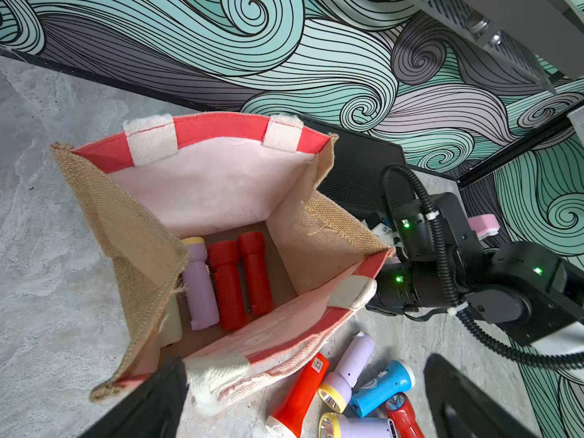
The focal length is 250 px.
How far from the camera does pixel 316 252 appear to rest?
310 millimetres

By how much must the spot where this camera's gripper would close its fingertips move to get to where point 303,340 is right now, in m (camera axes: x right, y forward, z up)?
(0.004, 0.089, -0.034)

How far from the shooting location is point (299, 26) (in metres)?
0.441

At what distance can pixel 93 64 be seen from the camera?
0.474 m

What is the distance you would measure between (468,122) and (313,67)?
0.436 meters

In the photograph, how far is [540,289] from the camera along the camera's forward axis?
0.186 meters

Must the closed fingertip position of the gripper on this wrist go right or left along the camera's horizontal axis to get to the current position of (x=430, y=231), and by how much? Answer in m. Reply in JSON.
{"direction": "right", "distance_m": 0.142}

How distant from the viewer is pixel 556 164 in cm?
60.0

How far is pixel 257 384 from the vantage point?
175 millimetres

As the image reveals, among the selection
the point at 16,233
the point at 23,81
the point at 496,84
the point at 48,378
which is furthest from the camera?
the point at 496,84

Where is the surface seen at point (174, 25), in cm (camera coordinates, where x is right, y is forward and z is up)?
(-19.8, 43.4, 30.7)

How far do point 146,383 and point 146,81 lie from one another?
22.78 inches

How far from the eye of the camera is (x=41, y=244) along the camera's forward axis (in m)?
0.337

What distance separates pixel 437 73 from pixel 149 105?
22.78 inches

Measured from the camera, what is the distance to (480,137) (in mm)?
664

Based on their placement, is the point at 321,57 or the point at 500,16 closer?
the point at 500,16

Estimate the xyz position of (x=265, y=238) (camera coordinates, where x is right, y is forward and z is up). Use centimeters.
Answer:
(-4.6, 44.0, -3.3)

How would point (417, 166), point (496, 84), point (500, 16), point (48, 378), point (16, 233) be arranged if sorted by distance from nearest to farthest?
point (500, 16)
point (48, 378)
point (16, 233)
point (496, 84)
point (417, 166)

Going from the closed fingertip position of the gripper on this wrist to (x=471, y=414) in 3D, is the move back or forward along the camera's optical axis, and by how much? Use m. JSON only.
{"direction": "back", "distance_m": 0.029}

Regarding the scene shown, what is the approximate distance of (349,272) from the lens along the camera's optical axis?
0.273 m

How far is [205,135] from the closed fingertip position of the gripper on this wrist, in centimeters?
21.2

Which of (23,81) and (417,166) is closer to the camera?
(23,81)

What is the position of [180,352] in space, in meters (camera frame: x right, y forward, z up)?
(-0.148, 0.334, -0.169)

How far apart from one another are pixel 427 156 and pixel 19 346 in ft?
2.949

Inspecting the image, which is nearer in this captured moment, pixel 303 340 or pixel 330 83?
pixel 303 340

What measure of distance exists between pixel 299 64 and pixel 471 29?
0.297m

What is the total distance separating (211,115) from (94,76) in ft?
1.357
